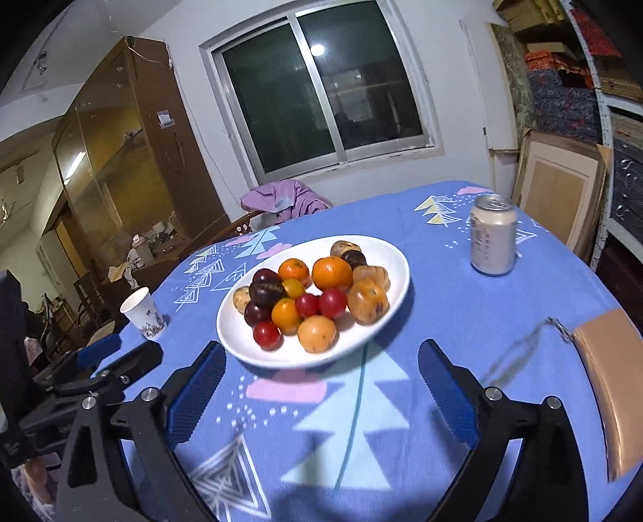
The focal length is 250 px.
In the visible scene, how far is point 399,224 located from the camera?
45.2cm

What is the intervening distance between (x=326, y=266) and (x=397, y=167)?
1.198 metres

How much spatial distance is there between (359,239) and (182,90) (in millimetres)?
1593

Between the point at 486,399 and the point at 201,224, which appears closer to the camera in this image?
the point at 486,399

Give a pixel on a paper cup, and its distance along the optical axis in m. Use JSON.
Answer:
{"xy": [143, 315], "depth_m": 0.350}

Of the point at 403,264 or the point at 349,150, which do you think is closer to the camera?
the point at 403,264

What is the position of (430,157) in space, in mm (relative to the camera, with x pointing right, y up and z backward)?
(595, 647, -1174)

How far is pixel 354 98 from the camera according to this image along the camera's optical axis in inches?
45.54

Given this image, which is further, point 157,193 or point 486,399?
point 157,193

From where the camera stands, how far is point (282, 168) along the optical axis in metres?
1.465

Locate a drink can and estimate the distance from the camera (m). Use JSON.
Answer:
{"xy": [493, 240], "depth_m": 0.237}

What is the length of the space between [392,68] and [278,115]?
0.753 m

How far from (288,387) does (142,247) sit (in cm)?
137.4

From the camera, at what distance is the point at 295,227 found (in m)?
0.580

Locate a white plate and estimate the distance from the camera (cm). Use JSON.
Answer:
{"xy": [240, 341], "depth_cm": 28.2}

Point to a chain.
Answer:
(565,333)

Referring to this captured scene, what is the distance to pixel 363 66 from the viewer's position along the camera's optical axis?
1.032 metres

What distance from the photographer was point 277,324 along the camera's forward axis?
0.896ft

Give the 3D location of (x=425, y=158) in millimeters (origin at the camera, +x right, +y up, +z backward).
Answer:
(566, 644, -1184)

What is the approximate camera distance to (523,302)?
0.209 meters

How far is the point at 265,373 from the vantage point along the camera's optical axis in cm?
25.4
